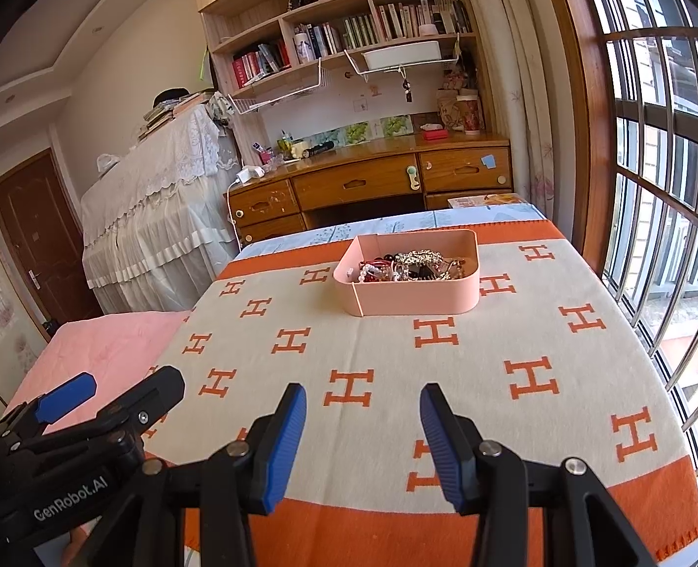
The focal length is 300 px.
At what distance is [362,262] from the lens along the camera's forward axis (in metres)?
0.449

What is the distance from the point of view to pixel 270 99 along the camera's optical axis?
1.333 meters

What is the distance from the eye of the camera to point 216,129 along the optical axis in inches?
48.21

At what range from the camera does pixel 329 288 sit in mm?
441

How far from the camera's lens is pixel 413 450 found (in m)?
0.206

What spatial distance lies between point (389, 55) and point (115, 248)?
70.09 inches

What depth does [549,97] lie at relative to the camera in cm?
68.7

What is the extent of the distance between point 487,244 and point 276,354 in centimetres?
34.5

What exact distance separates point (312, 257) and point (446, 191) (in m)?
0.695

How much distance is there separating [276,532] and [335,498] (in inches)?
2.25

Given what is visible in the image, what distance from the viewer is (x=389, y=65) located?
0.978m

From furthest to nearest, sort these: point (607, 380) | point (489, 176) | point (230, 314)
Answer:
point (489, 176) > point (230, 314) > point (607, 380)

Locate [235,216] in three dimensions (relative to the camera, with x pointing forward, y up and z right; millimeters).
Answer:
(1265, 309, -509)

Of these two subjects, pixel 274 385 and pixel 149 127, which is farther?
pixel 149 127

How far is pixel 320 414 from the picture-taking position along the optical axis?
26.0 cm

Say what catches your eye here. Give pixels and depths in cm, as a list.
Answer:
- jewelry (411, 265): 36.3 cm

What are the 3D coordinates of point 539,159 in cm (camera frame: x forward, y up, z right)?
(82.4, 44.6, 64.1)

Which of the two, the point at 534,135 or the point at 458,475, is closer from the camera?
the point at 458,475
